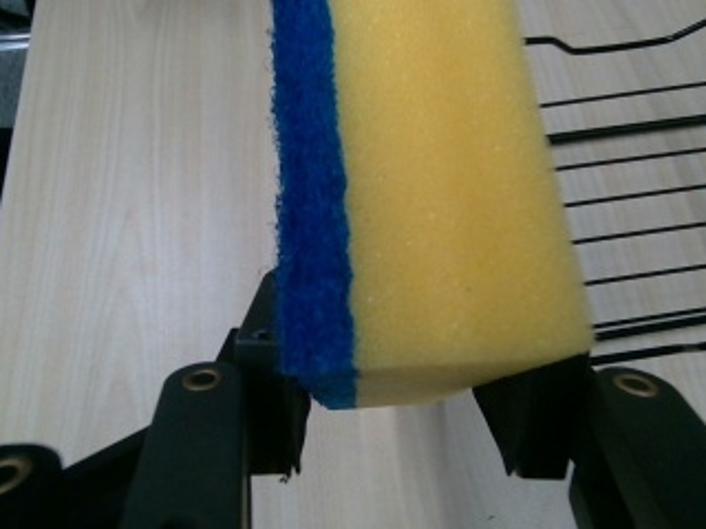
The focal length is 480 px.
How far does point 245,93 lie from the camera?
0.905ft

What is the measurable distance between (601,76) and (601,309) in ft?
0.464

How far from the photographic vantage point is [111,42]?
0.956ft

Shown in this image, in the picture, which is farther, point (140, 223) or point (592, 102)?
point (592, 102)

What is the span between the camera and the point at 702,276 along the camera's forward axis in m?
0.234

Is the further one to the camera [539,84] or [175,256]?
[539,84]

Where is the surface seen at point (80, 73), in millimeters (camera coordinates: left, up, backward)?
(164, 115, -283)

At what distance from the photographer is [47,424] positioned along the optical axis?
20.9cm

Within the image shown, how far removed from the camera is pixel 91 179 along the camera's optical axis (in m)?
0.255

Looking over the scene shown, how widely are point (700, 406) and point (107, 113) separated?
335 millimetres

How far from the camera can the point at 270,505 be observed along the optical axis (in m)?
0.197

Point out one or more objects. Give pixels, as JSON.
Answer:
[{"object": "sponge", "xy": [426, 186]}]

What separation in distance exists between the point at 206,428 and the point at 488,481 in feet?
0.570

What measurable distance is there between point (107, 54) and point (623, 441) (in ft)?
1.085

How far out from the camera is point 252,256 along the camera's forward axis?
23.8 cm

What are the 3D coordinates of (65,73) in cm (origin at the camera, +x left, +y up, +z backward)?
(17.4, 11.5, -28.3)

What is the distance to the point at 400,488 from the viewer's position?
0.199m
